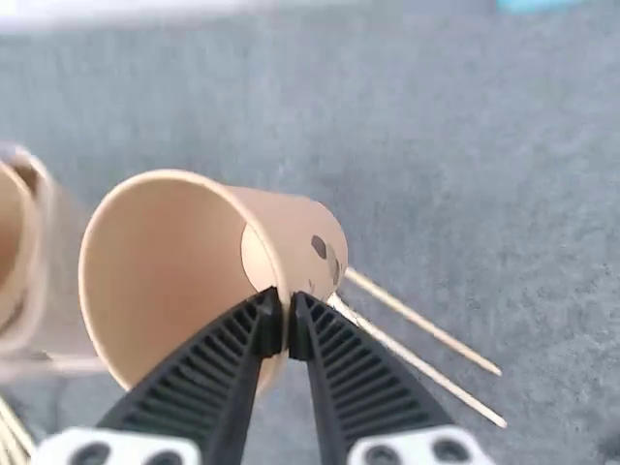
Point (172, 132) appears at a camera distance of 36.7 cm.
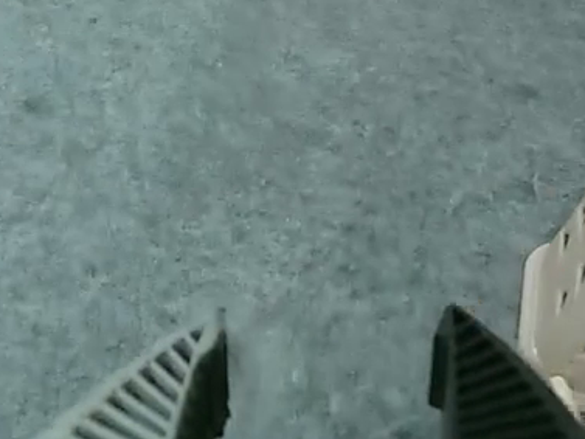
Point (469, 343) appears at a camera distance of 11.7 cm.
